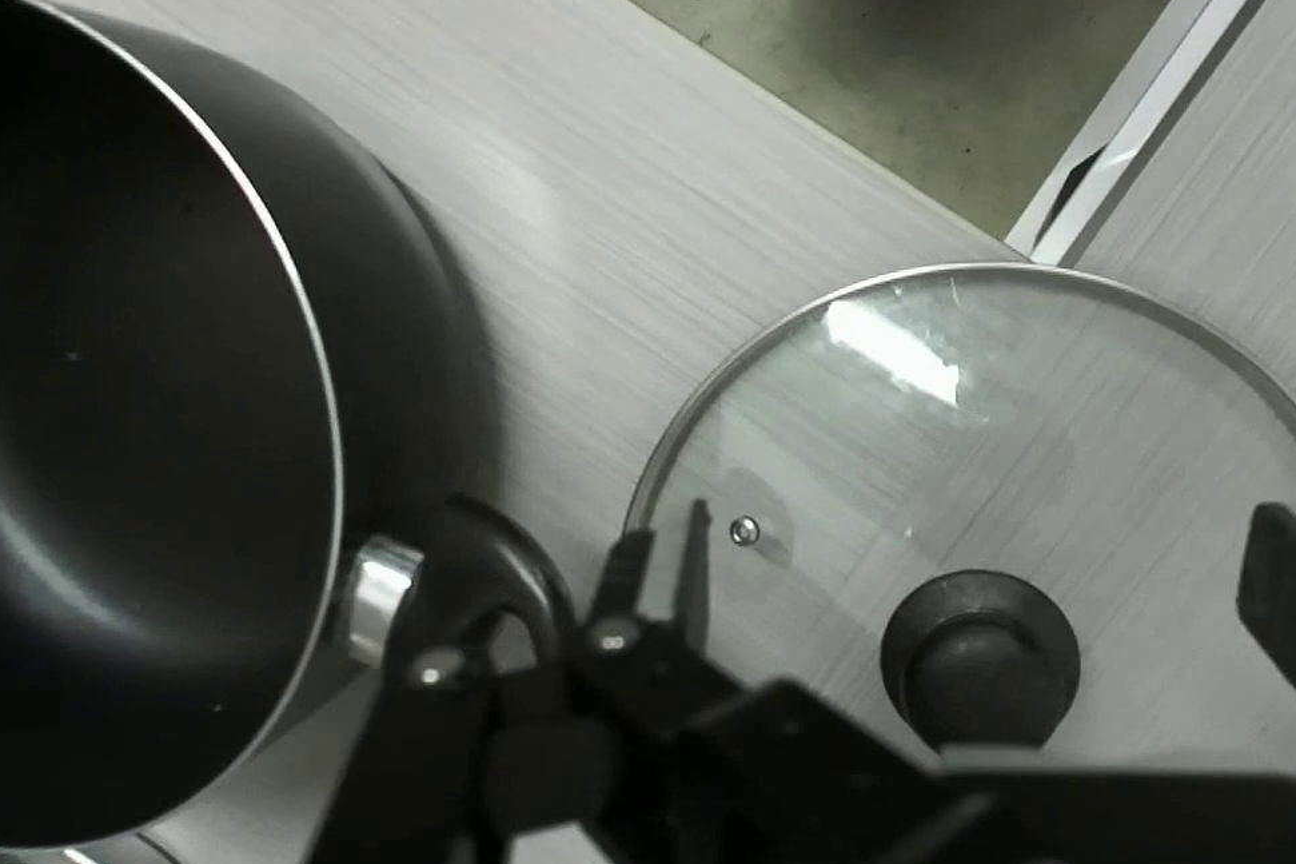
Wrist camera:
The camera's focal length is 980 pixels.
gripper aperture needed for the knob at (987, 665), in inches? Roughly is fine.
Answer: 2 inches or so.
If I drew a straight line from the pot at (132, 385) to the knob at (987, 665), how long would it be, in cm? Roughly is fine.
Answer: The distance is about 32 centimetres.
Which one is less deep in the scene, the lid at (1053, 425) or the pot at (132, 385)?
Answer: Should be the lid.
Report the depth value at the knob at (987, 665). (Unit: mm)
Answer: 274 millimetres or so.
